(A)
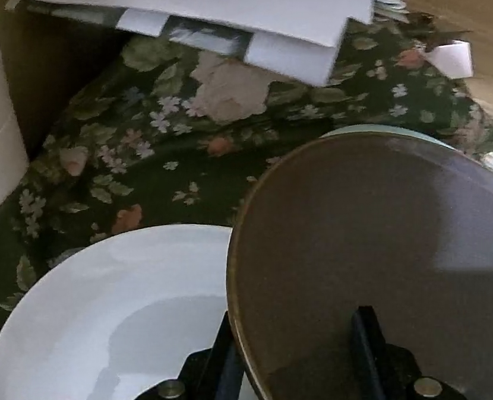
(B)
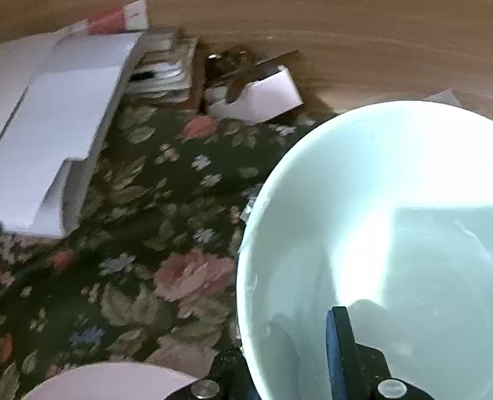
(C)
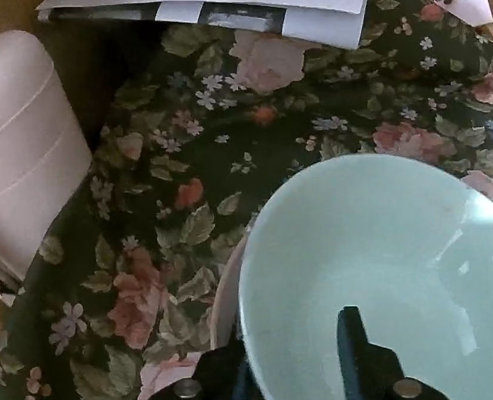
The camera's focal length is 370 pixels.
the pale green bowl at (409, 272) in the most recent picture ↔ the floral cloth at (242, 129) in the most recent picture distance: 0.17 m
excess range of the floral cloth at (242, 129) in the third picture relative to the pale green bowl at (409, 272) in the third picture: 0.12 m
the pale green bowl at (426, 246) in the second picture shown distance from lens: 0.14 m
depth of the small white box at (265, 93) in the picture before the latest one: 0.28 m
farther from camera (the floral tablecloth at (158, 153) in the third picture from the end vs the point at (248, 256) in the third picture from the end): the floral tablecloth at (158, 153) in the third picture from the end
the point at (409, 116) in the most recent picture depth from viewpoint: 0.28 m
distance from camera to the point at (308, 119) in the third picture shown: 0.27 m
